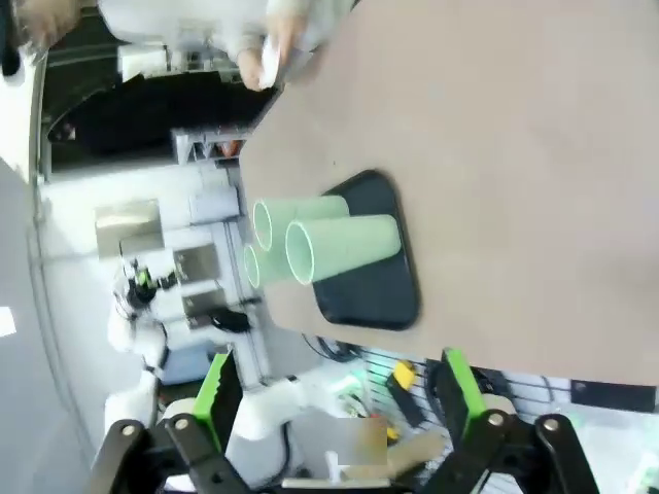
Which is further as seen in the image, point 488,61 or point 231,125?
point 231,125

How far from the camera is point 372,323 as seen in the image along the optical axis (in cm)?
66.5

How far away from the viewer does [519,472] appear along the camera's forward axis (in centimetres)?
9.0

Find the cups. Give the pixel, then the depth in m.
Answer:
(330, 242), 0.488 m

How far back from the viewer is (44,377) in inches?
106.53

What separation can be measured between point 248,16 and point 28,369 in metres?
3.378

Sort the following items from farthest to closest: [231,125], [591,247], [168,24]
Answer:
[231,125]
[168,24]
[591,247]

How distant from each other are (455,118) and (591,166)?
0.614 feet

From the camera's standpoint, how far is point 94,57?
347.8cm

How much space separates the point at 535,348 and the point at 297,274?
13.22 inches

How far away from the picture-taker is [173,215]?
159.74 inches

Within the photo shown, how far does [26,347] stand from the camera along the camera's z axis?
246.6cm

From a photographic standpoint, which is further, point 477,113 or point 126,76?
point 126,76

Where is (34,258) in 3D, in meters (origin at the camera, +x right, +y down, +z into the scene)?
(-3.115, 0.023, 3.060)

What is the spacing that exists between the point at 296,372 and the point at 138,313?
2990 mm

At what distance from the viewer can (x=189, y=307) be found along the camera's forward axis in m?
4.038

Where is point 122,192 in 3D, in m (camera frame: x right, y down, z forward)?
(-2.395, -0.732, 3.805)

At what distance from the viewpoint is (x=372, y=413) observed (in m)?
0.997
